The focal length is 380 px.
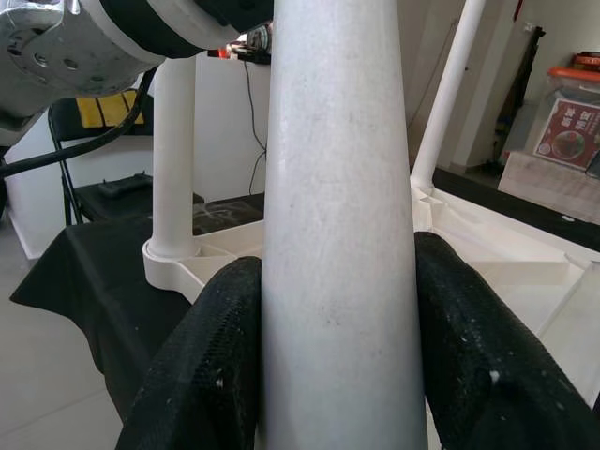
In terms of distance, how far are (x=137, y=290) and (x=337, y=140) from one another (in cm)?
36.9

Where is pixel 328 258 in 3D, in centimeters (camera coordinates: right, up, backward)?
(0.5, -0.7, -7.3)

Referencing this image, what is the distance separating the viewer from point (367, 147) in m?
0.079

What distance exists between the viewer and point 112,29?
0.165m

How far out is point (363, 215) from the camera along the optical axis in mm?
75

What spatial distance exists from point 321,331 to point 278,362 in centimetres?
1.1

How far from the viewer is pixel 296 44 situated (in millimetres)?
85

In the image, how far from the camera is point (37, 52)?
18.4cm

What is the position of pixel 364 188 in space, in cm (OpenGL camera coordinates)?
(1.3, 0.7, -7.6)

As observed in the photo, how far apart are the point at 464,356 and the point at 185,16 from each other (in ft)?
0.521

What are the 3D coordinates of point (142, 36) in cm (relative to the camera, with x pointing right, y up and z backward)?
(-7.0, 8.2, -16.5)

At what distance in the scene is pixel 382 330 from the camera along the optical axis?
0.071 m

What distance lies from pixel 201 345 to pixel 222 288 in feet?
0.049

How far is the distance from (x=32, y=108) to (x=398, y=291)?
24.8 cm

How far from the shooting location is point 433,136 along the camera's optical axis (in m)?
0.698

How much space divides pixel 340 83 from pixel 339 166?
1.9 centimetres

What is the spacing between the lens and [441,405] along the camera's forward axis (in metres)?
0.068

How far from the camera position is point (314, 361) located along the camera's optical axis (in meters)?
0.070
